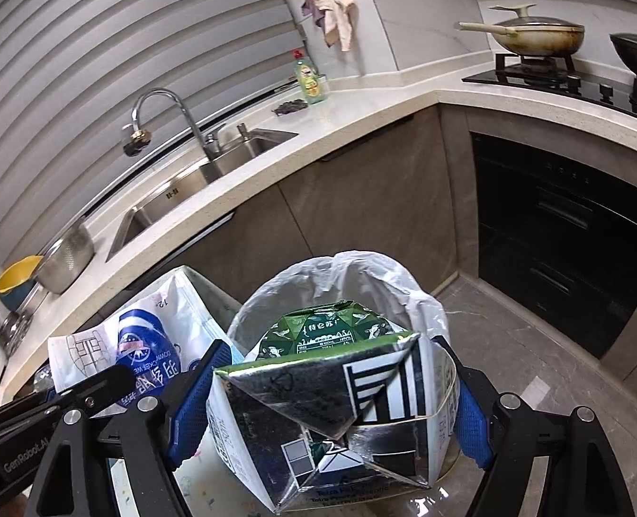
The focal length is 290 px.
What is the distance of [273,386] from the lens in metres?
0.077

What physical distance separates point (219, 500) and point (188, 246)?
1.579 ft

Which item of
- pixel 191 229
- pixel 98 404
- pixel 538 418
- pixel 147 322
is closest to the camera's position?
pixel 538 418

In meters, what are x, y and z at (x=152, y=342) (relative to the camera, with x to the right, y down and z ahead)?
(-0.097, 0.048, 0.146)

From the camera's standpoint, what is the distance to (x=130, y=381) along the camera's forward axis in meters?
0.130

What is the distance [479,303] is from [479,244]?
0.253 metres

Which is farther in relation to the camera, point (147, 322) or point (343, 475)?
point (147, 322)

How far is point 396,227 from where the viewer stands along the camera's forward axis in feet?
2.706

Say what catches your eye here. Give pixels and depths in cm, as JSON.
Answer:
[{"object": "oven", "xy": [564, 242], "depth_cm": 57.1}, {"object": "wrapper", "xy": [138, 351], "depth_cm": 13.9}, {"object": "bin", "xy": [374, 276], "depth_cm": 32.0}]

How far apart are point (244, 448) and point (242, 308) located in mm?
286

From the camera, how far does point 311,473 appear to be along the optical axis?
75 mm

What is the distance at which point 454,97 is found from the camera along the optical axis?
24.08 inches

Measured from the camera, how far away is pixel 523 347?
816 mm

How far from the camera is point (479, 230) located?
879mm

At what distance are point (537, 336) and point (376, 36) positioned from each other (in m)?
1.142

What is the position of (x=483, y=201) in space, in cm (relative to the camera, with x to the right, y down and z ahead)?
(50.2, -17.7, 78.6)

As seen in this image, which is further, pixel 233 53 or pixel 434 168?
pixel 233 53

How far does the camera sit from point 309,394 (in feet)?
0.252
